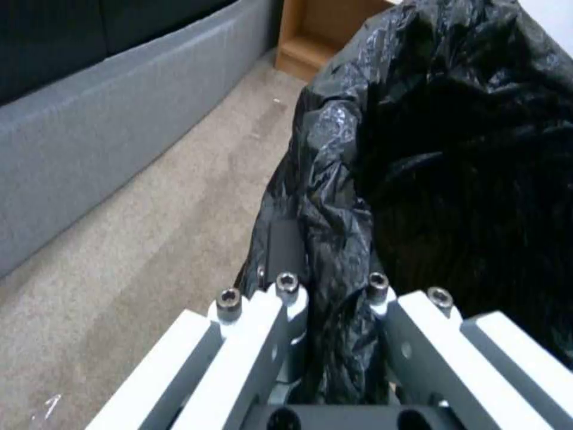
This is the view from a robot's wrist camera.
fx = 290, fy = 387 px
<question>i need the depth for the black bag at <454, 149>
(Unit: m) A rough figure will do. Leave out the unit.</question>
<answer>0.20</answer>
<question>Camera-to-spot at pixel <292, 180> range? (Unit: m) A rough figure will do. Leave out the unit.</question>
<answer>0.14</answer>
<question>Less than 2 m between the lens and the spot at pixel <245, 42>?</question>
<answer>yes</answer>
